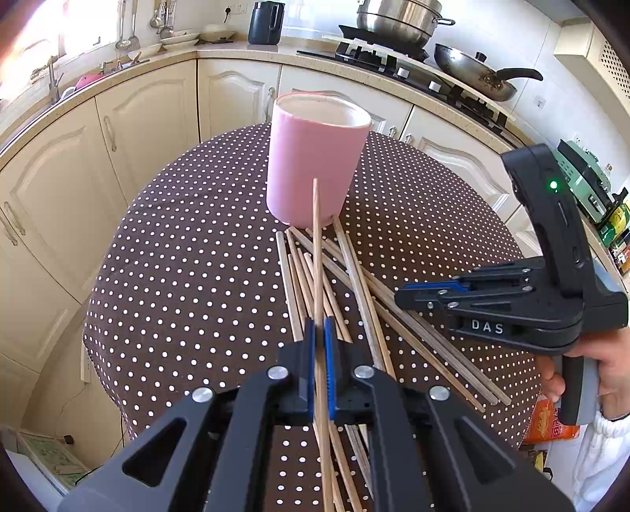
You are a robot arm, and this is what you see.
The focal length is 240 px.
<question>what depth is the spot at pixel (139, 144) at
I need it in millimeters.</question>
<answer>629 mm</answer>
<question>Please compute the straight-line distance between the spot at pixel (483, 426) and the spot at pixel (199, 190). I need it in millimeters.</question>
<answer>293 mm</answer>
<question>which is nearer, the spot at pixel (276, 285) or the spot at pixel (271, 339)</question>
<answer>the spot at pixel (271, 339)</answer>
<question>How far from the camera would you say the spot at pixel (139, 242) is? I need it in millimeters.</question>
<answer>188 mm</answer>
